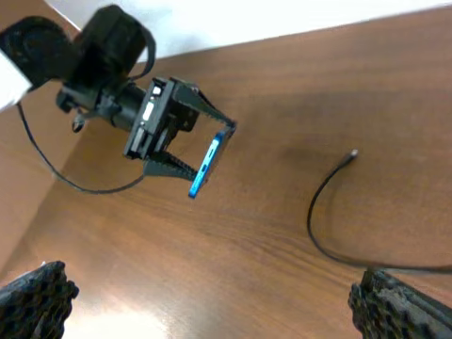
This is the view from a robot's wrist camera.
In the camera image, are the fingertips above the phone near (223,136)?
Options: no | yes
no
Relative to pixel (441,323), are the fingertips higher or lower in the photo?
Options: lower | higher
higher
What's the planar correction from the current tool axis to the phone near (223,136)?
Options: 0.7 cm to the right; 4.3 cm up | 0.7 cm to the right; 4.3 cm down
0.7 cm to the right; 4.3 cm down
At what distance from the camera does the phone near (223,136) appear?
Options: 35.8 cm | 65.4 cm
35.8 cm
